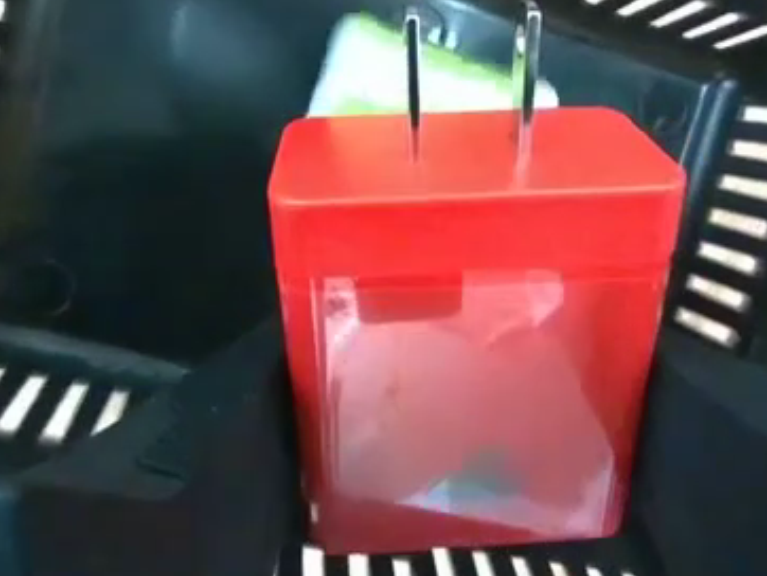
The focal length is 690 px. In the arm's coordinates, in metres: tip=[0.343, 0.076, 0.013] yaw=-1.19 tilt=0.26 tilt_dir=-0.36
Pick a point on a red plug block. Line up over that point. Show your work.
Red plug block: pixel (473, 325)
Where the gripper would land: (463, 333)
Error right in the image ≈ -0.006 m
Error up in the image ≈ 0.011 m
Image right, in the arm's axes = (cos(yaw), sin(yaw)) = (cos(-1.19), sin(-1.19)) = (0.372, -0.928)
Image up, in the arm's axes = (-sin(yaw), cos(yaw)) = (0.928, 0.372)
Move = error right × image right + error up × image up = -0.006 × (0.372, -0.928) + 0.011 × (0.928, 0.372) = (0.008, 0.010) m
Target = tip + move = (0.343, 0.076) + (0.008, 0.010) = (0.351, 0.086) m
Length of the move = √(0.008² + 0.010²) = 0.013 m
Lined up before moving (within 0.02 m)? 0.013 < 0.02, so yes
